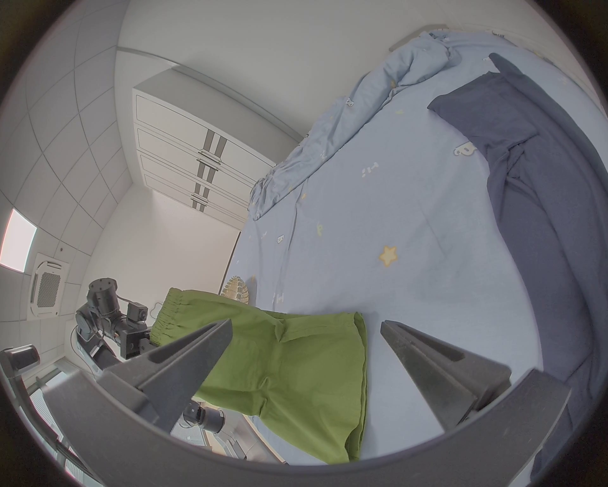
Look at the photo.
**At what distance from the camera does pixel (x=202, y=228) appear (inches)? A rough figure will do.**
about 118 inches

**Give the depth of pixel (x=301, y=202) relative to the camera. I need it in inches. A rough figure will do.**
about 25 inches

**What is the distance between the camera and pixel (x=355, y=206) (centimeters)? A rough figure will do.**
about 37 centimeters

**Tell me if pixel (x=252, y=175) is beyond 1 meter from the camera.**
yes

